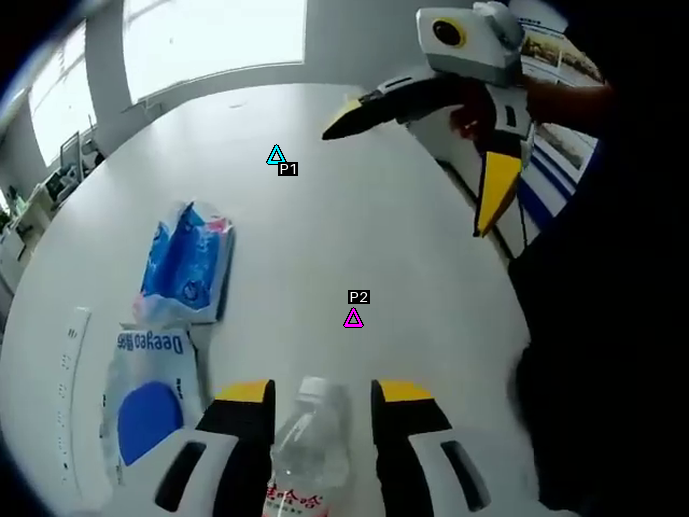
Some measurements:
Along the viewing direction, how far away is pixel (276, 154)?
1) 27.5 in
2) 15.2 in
2
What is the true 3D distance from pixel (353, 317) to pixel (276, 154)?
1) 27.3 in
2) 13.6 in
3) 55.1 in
2
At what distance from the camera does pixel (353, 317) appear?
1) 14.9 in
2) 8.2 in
2
